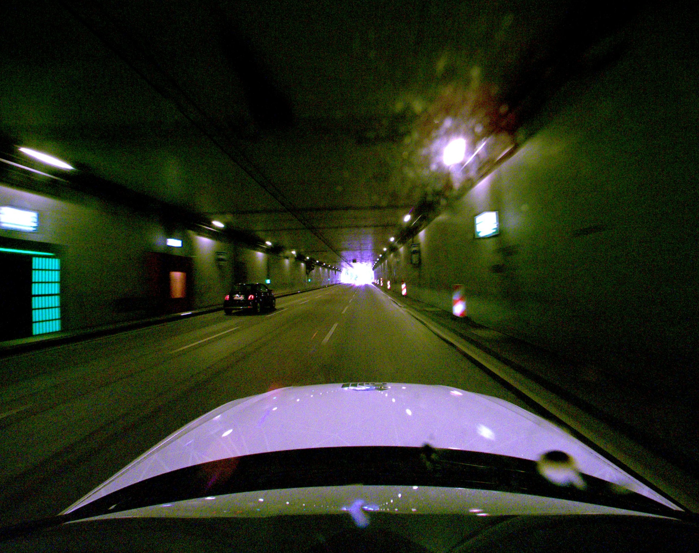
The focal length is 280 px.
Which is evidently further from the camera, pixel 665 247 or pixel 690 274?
pixel 665 247

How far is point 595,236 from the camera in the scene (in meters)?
3.93

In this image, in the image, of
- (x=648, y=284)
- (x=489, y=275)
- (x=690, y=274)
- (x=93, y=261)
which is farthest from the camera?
(x=93, y=261)

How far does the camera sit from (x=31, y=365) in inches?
224

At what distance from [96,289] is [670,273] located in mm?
13938

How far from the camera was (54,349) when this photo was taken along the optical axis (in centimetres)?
698

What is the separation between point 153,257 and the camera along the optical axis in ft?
39.6

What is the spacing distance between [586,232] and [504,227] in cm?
253

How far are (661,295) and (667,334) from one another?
0.44m

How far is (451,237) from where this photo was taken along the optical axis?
1051 centimetres

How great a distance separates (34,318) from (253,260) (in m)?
15.4

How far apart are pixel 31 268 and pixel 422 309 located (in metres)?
12.9

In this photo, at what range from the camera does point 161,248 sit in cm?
1290

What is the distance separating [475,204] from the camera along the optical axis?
816cm

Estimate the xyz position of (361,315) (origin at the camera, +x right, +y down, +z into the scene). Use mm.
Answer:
(536, 1671, 11972)

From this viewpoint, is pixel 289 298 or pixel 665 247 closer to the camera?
pixel 665 247

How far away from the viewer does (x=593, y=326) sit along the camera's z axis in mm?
3991

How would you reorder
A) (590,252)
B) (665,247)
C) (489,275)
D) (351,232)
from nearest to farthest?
(665,247)
(590,252)
(489,275)
(351,232)

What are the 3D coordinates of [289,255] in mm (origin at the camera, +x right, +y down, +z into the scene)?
(-7267, -2619, 34594)

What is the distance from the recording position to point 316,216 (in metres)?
15.8

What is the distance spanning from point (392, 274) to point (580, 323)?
30.1 meters

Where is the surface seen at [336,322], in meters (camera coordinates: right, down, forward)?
(-0.46, 1.65, 10.13)

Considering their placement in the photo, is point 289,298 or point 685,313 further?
point 289,298
